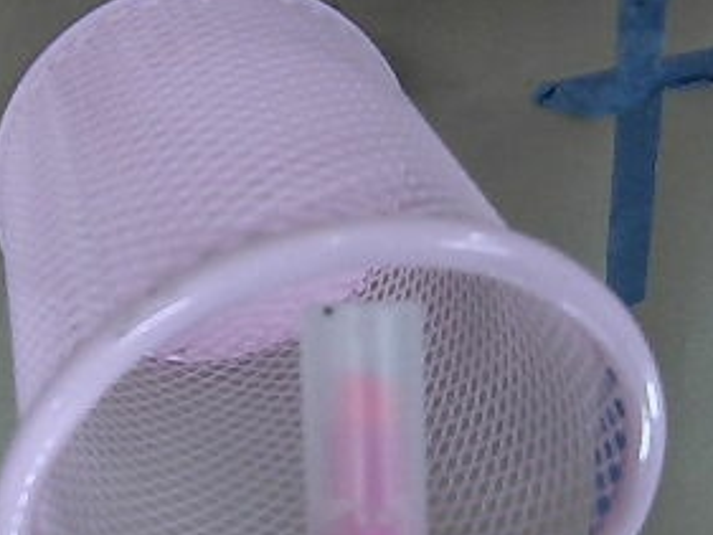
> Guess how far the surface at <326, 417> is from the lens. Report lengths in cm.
about 14.4cm
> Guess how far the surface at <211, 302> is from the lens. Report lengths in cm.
about 12.6cm
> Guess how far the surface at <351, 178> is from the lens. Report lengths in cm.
about 14.6cm
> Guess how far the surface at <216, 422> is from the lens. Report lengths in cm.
about 22.3cm
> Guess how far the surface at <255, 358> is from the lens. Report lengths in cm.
about 23.8cm
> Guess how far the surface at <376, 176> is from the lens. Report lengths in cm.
about 14.7cm
